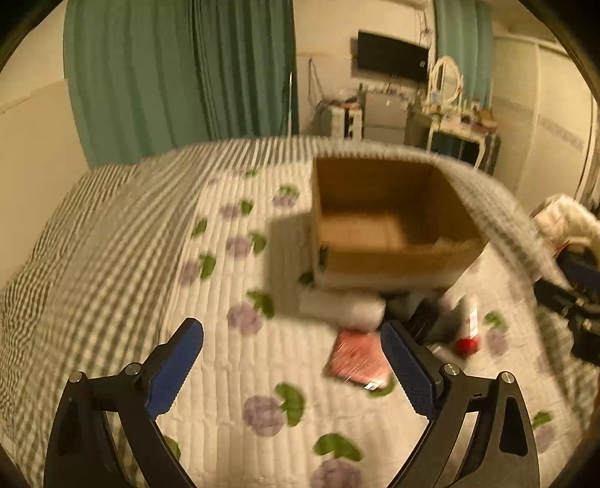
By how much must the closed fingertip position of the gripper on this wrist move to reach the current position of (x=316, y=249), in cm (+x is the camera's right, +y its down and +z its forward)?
(2.7, -4.3, 11.5)

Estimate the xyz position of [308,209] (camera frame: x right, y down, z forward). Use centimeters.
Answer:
(3.1, -8.6, 41.3)

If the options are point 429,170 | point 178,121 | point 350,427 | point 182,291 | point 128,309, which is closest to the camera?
point 350,427

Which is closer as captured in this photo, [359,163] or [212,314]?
[212,314]

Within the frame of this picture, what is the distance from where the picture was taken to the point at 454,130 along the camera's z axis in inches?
57.64

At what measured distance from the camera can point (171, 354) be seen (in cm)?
7.5

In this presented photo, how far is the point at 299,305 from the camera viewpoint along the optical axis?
0.951 feet

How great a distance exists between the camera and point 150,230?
0.313 meters

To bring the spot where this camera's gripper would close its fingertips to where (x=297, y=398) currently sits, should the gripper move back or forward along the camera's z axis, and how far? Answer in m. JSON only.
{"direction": "forward", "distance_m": 0.075}

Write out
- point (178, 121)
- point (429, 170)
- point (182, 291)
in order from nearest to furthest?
point (182, 291), point (429, 170), point (178, 121)

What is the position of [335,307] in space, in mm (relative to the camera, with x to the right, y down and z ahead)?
(51, 58, 261)

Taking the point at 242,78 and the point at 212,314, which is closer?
the point at 212,314

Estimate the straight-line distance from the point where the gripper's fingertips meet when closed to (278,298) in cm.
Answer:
16.4

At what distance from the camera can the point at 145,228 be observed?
31.5 cm

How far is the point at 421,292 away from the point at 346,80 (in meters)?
2.203

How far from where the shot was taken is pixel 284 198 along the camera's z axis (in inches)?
17.05

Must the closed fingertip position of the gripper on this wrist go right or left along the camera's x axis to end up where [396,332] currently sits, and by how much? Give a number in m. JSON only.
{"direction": "right", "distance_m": 0.048}

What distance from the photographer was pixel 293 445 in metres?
0.169

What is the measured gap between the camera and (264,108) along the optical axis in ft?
6.253

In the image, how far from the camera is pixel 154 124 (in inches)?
42.70

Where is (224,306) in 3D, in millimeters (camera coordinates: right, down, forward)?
(-82, 61, 272)

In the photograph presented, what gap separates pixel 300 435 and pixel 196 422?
11.0 centimetres

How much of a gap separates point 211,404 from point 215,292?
5.54 inches

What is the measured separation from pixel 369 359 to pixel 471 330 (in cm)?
14.4

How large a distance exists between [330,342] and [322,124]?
2073 mm

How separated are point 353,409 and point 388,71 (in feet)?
8.100

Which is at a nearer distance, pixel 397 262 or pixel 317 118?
pixel 397 262
